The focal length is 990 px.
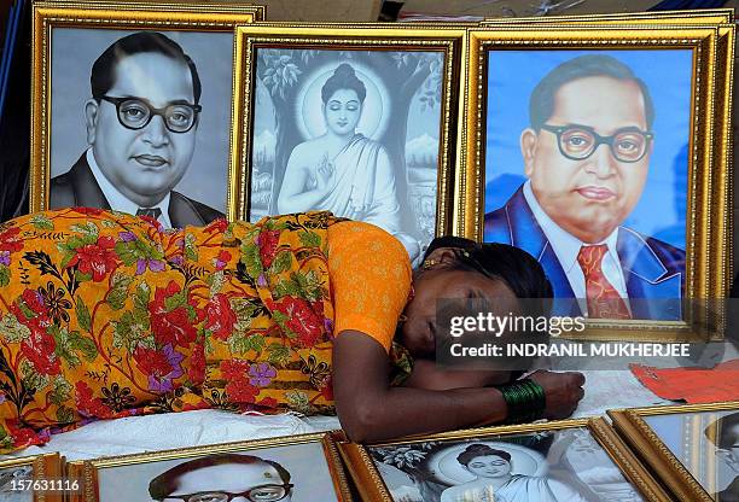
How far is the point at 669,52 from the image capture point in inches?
115

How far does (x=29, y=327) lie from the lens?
2.12 metres

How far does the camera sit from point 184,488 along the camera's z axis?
174 cm

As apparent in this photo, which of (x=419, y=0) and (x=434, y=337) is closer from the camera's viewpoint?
(x=434, y=337)

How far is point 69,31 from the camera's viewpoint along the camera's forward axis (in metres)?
3.21

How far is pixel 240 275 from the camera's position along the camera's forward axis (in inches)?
86.6

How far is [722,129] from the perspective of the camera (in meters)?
2.86

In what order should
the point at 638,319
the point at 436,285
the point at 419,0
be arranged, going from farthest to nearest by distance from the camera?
1. the point at 419,0
2. the point at 638,319
3. the point at 436,285

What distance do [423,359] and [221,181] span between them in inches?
48.9

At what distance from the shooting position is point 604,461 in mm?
1812

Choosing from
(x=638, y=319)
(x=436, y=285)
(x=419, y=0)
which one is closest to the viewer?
(x=436, y=285)

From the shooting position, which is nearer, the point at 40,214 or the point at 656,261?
the point at 40,214

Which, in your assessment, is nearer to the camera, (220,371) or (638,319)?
(220,371)

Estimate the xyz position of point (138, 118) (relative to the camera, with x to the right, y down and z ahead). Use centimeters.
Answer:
(-74, -42, 315)

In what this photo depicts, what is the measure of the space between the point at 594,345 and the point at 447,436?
0.88 m

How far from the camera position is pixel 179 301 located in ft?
7.25

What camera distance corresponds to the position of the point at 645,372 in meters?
2.55

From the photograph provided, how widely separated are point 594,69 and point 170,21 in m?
1.34

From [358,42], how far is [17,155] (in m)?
1.24

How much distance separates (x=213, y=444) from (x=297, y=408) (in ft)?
1.23

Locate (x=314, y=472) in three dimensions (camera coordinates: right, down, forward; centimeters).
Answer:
(-10, 41, 181)

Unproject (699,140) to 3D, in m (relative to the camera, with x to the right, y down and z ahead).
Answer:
(0.96, -0.32, 2.88)

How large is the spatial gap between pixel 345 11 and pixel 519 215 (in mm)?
1374
